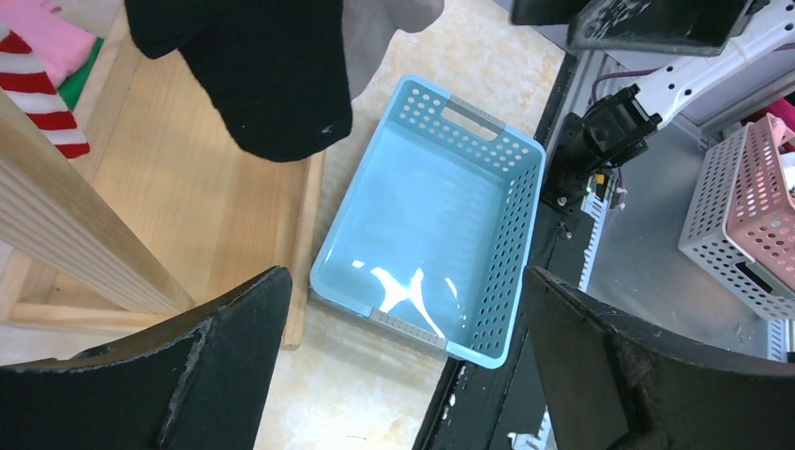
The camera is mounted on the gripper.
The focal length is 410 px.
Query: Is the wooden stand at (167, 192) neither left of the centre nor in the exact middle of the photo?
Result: No.
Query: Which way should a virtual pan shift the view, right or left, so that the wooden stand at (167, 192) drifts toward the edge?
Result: Right.
